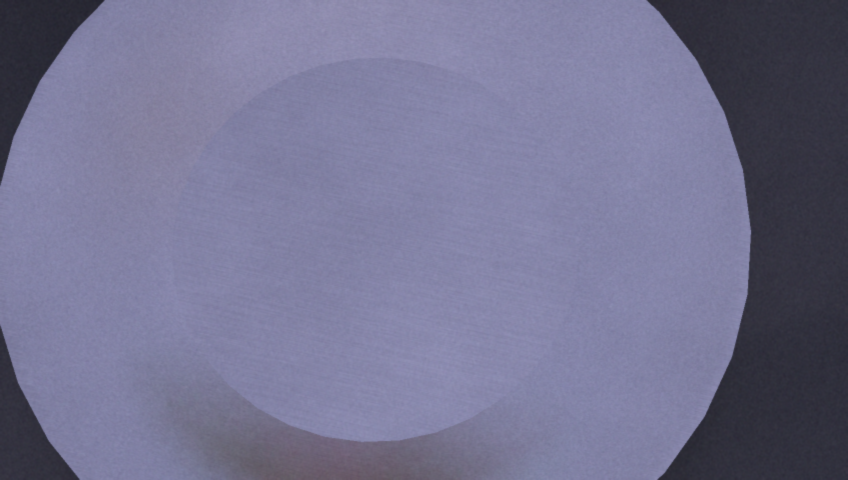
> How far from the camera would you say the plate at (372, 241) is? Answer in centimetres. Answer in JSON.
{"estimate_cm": 35}
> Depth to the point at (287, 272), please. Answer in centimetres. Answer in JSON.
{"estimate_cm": 35}
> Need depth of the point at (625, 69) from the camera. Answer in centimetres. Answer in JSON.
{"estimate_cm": 35}
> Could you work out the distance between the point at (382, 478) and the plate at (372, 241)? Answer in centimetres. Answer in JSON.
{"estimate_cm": 7}
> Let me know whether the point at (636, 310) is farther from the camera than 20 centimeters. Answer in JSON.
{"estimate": true}
